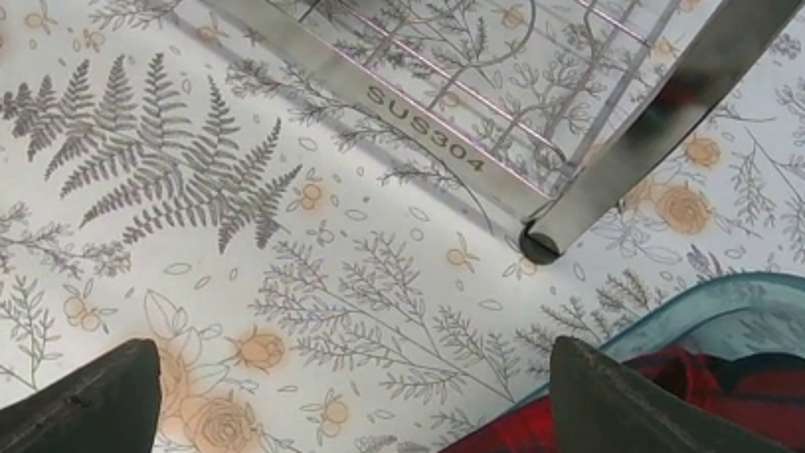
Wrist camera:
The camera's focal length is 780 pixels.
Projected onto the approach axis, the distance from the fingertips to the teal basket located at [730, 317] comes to 4 in.
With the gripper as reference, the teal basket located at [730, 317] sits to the right.
